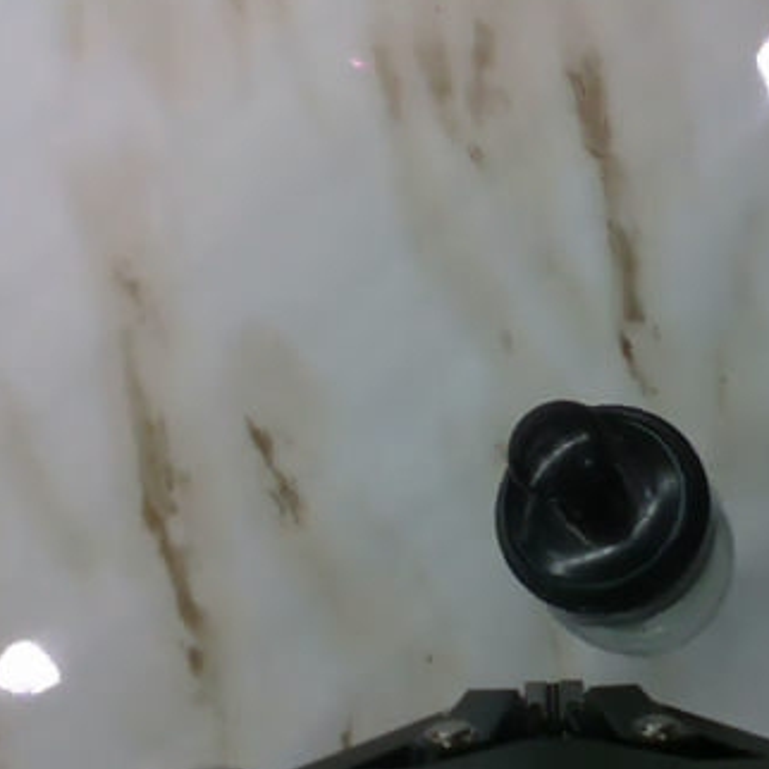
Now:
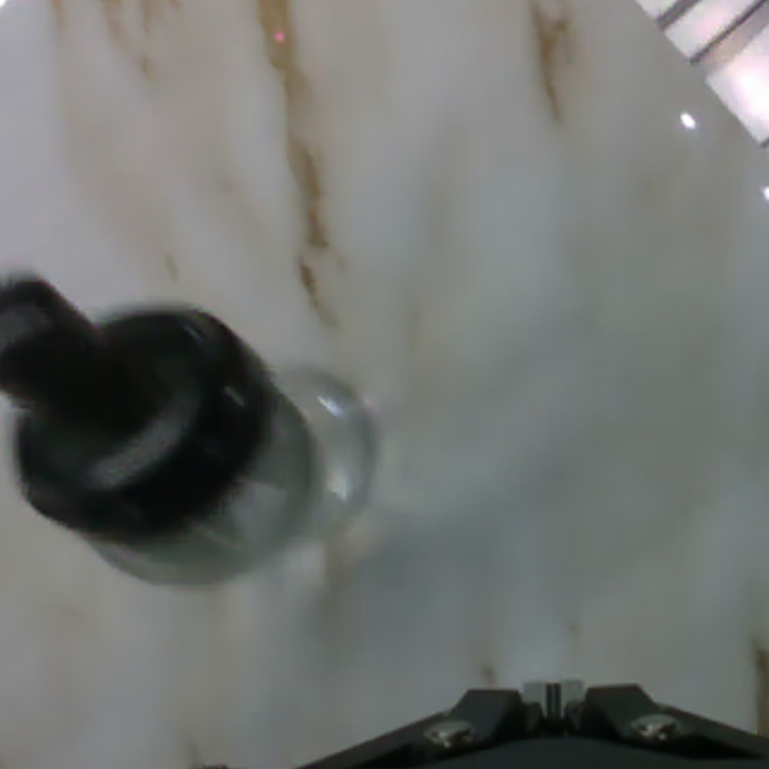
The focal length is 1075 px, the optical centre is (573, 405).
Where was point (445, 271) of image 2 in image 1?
[748, 340]
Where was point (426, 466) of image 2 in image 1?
[732, 517]
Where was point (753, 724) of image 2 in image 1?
out of view
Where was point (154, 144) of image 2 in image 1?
[488, 230]
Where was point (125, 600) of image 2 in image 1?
[467, 643]
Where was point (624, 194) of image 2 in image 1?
out of view
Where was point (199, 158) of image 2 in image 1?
[528, 243]
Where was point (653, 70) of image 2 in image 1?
out of view
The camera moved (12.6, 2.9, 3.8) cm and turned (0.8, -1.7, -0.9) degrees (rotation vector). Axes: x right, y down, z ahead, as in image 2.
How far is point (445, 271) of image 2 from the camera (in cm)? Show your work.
Same point in image 1: (748, 340)
Lens distortion: small
With the camera's turn undone = (748, 340) rotated by (-0.8, 1.7, 0.9) degrees = (782, 358)
Shift in x = 782 - 445 = 337 px
Pixels from centre = 782 - 573 = 209 px
Depth = (focal length · move right - pixels from centre · move ahead) / shift = (1075 · 12.6 - 209 · 3.8) / 337 = (13545 - 794.2) / 337 = 12750.8 / 337 = 37.8 cm
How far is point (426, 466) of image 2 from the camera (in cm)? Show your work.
Same point in image 1: (732, 517)
Lens distortion: small
With the camera's turn undone = (732, 517) rotated by (-0.8, 1.7, 0.9) degrees = (763, 536)
Shift in x = 763 - 426 = 337 px
Pixels from centre = 763 - 573 = 190 px
Depth = (focal length · move right - pixels from centre · move ahead) / shift = (1075 · 12.6 - 190 · 3.8) / 337 = (13545 - 722) / 337 = 12823 / 337 = 38.1 cm
